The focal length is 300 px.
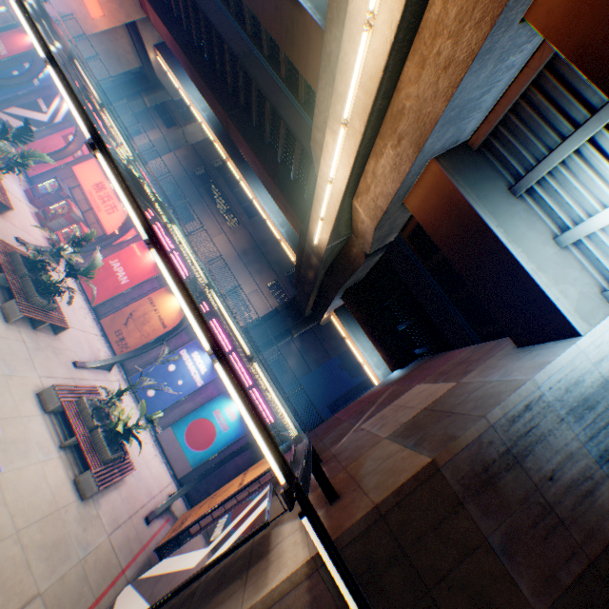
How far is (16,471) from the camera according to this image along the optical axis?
8.23 m

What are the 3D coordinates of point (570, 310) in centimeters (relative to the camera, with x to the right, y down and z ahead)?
(658, 15, 753)

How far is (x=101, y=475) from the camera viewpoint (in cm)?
1113

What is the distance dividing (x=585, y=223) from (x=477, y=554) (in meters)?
7.62

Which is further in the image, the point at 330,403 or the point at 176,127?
the point at 330,403

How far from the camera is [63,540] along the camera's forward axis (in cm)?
839

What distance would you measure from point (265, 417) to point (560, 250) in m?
15.2

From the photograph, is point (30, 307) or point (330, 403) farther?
point (330, 403)

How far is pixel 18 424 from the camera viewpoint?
9109 mm

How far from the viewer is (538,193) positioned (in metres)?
7.98

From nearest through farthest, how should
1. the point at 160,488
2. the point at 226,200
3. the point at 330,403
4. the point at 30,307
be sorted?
1. the point at 30,307
2. the point at 160,488
3. the point at 226,200
4. the point at 330,403

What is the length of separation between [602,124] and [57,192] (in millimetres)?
25302

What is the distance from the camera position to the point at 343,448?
1065 cm

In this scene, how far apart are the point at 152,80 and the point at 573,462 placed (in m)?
46.0

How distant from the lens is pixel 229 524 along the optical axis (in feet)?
23.9

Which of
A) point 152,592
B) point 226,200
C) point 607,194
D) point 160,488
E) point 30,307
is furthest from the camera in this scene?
point 226,200

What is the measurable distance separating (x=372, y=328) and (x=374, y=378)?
22.3 feet

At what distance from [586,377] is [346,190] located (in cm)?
836

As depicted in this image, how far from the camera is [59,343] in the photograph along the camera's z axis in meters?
13.4

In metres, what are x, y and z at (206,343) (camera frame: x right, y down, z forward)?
(-1.60, 0.63, 5.00)

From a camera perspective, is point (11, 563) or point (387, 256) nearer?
point (11, 563)

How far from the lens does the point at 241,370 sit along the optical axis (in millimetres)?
17094

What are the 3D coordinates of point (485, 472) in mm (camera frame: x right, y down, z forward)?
(3760, 3484, 6316)
